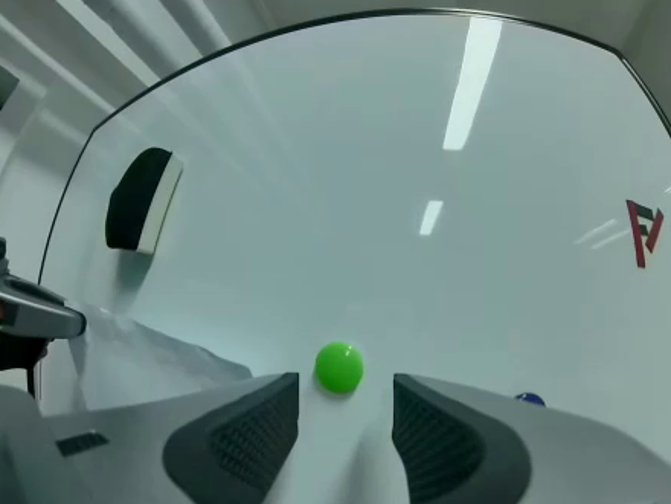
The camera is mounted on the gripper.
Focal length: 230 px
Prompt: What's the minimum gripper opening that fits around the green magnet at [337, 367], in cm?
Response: ~2.9 cm

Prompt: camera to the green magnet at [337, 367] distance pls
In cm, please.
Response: ~12.9 cm

